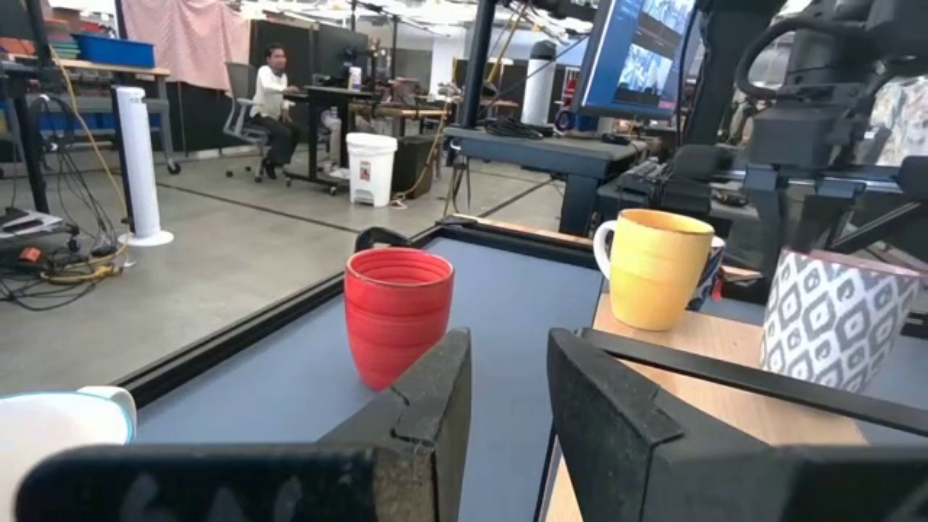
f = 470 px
[INFO] closer_to_gripper the yellow mug at pixel 661,239 vs the red mug at pixel 379,324: red mug
[INFO] remaining stroke from the fingertips to the grey-patterned mug at pixel 843,296 (millimetres): 194
[INFO] lateral move to align with the grey-patterned mug at pixel 843,296 (millimetres): right by 245
